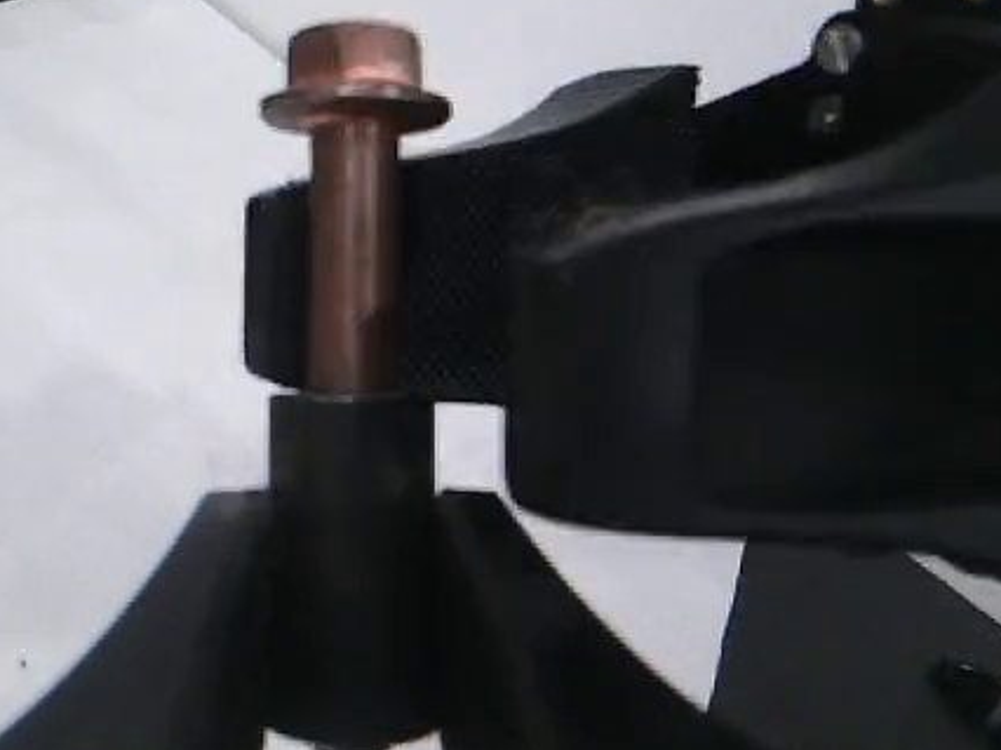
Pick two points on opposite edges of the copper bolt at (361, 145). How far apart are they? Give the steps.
Real size ≈ 3.2 cm
Endpoints: (342, 24), (396, 354)
Apparent size = √((396 − 342)² + (354 − 24)²) = 334 px
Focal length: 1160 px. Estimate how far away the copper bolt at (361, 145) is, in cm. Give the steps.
Depth = focal length × real size ÷ apparent size = 1160 × 3.2 ÷ 334 = 11.1 cm
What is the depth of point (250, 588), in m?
0.097
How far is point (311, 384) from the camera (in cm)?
11.3
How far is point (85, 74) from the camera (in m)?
0.749
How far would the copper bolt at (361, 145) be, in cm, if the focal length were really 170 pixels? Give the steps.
Depth = focal length × real size ÷ apparent size = 170 × 3.2 ÷ 334 = 1.6 cm
